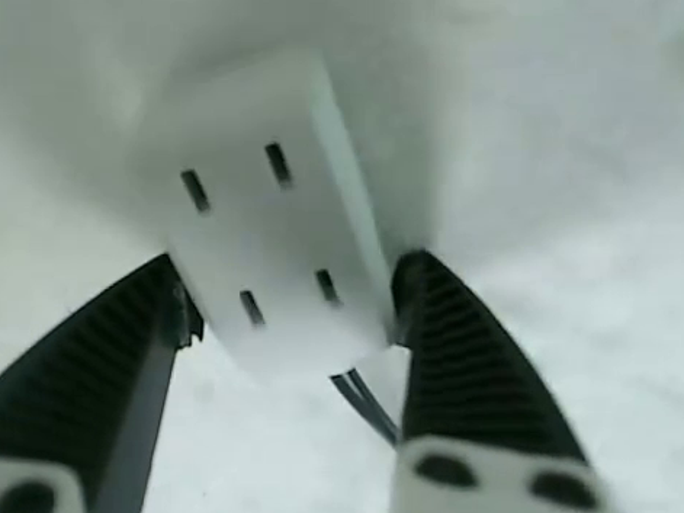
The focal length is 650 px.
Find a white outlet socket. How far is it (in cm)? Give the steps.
Location: (263, 185)
Endpoints: (171, 258), (368, 192)
Size in the image = sqrt((368 - 171)**2 + (258 - 192)**2) = 208 px
Actual size ~ 3.4 cm
Distance from the camera = focal length * actual size / size in the image = 650 * 3.4 / 208 = 10.6 cm
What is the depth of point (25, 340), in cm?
13.6
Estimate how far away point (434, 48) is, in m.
0.094
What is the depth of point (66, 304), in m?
0.130
